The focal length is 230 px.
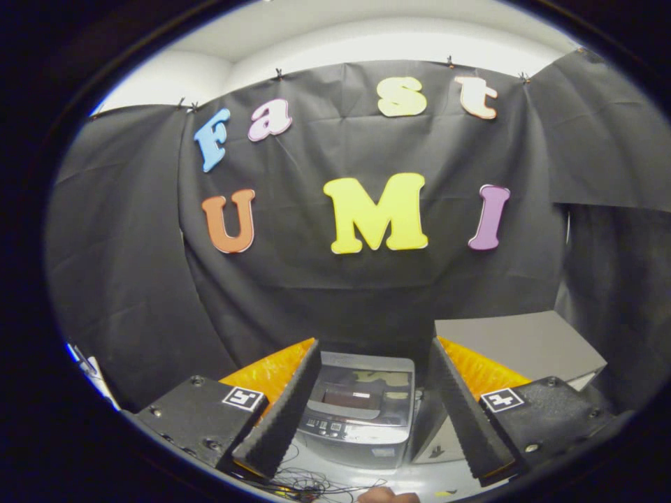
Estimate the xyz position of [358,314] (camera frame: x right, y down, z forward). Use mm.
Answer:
(93, 307, 929)

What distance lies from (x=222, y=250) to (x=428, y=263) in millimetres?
927

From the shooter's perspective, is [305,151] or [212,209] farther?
[212,209]

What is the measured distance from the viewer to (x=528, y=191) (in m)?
0.614

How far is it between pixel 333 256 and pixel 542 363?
787mm

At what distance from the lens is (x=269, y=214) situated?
89.7cm

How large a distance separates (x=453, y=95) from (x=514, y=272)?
90.6 centimetres

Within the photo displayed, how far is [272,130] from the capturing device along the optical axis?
768 mm

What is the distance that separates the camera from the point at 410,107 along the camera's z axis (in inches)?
25.86

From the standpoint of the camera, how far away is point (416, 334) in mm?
898

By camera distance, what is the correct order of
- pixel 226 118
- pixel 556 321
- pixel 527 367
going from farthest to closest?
pixel 226 118, pixel 556 321, pixel 527 367

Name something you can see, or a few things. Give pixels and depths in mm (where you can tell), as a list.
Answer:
- small grey washing machine (359, 405)
- grey cardboard box (521, 346): 318 mm

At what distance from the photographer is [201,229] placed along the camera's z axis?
39.23 inches

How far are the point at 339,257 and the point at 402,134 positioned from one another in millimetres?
590

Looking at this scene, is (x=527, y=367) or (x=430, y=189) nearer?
(x=527, y=367)

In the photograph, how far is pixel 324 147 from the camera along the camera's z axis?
29.73 inches

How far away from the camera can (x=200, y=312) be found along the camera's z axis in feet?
3.292

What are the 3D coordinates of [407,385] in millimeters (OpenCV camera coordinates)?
(196, 472, 544)
